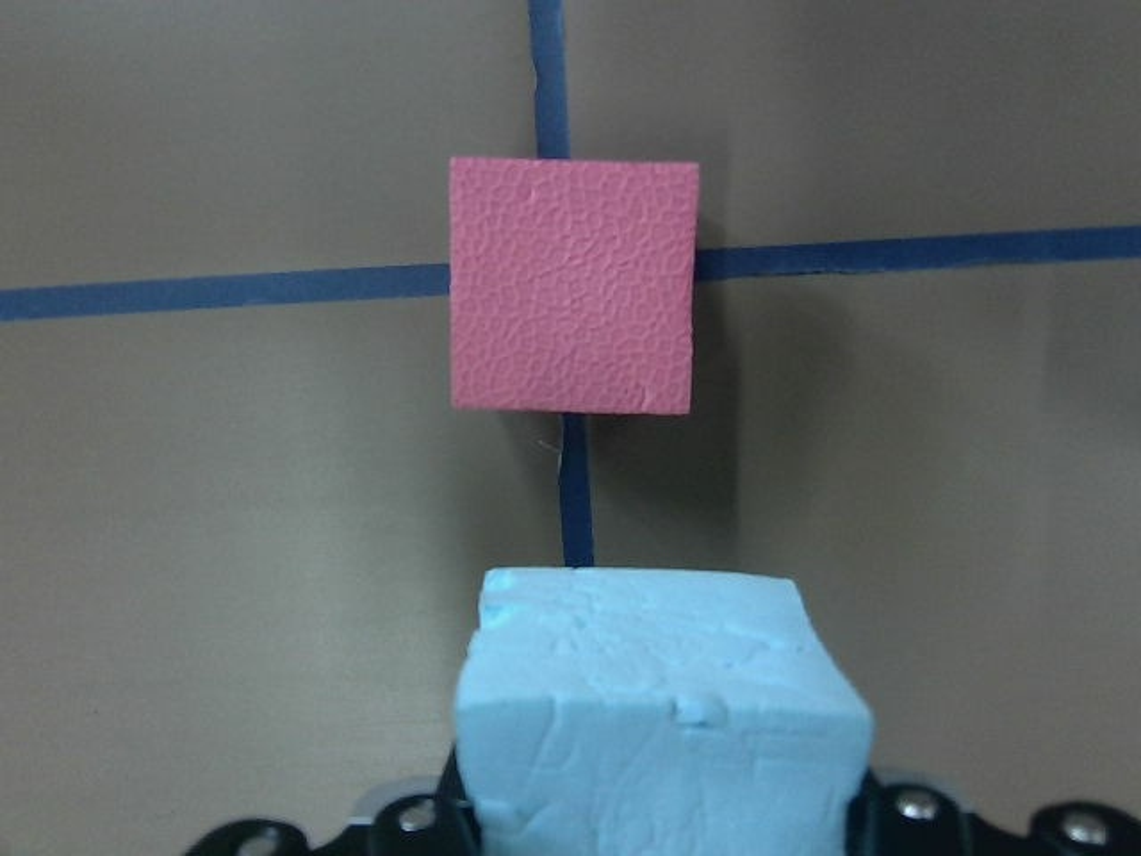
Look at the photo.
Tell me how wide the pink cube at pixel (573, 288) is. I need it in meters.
0.058 m
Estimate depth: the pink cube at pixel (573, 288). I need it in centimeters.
19.8 cm
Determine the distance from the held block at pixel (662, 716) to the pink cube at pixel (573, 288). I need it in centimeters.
11.0 cm
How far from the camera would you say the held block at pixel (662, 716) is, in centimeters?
11.9 cm
